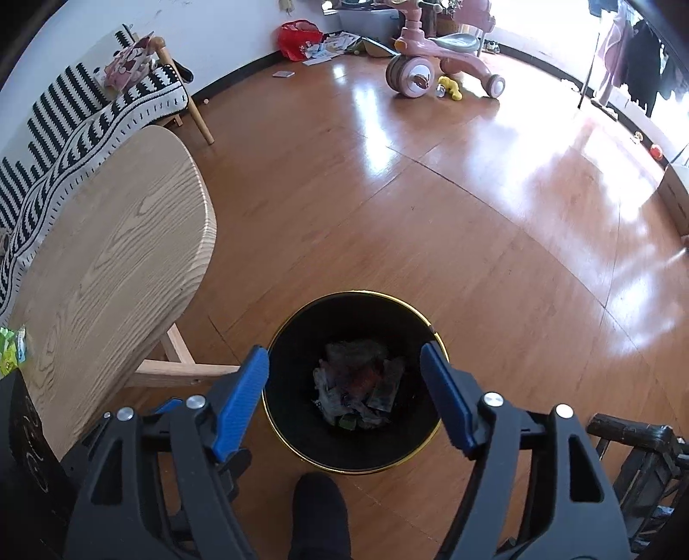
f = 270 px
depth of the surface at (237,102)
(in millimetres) 1214mm or so.
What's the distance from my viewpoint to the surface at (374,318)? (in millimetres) Somewhere near 418mm.
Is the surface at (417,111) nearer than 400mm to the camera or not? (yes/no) no
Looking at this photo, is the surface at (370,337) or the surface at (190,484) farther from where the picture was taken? It would be the surface at (370,337).
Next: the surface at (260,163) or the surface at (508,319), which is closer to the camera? The surface at (508,319), I think.
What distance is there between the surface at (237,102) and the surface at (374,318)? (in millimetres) Roughly 1547mm.
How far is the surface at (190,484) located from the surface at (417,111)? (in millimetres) Looks like 1252mm.
